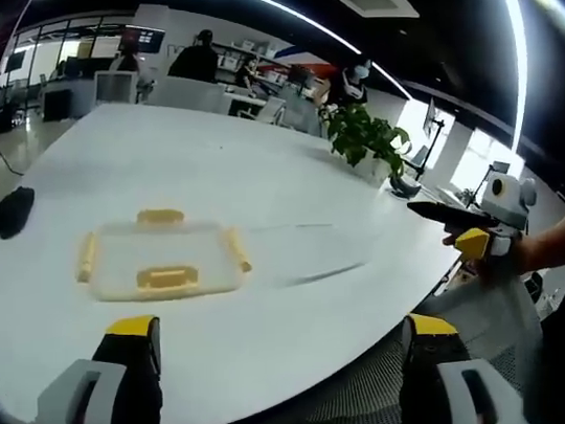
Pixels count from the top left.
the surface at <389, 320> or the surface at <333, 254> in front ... surface at <389, 320>
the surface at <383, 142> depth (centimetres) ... 79
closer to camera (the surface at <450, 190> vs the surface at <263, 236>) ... surface at <263, 236>
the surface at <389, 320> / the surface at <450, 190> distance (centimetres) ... 576
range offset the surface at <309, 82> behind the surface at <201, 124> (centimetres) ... 327
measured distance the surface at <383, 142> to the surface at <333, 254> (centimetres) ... 65
